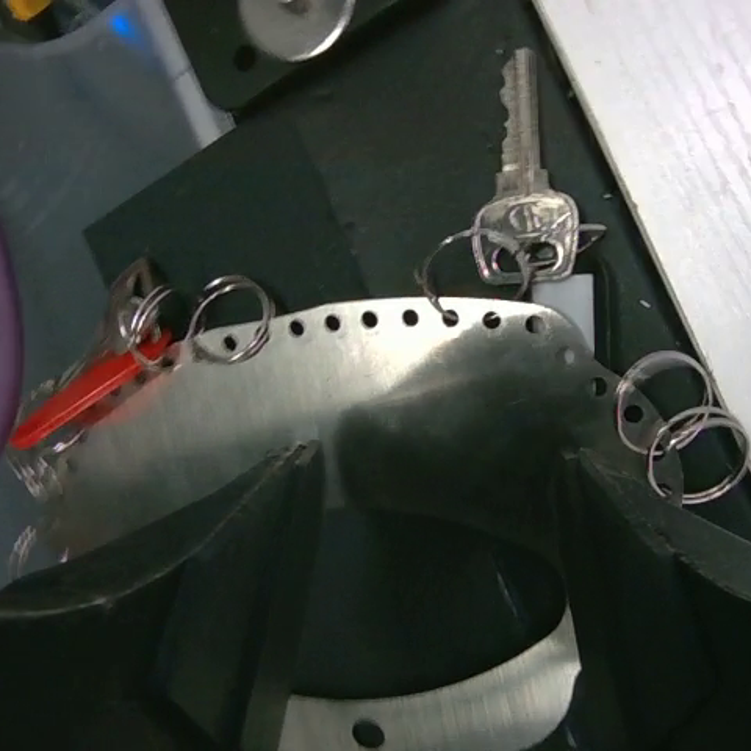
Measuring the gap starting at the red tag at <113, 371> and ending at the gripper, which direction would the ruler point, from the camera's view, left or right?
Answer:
right
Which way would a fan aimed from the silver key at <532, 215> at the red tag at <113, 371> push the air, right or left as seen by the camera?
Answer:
left
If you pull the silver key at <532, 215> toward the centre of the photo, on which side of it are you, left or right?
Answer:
left
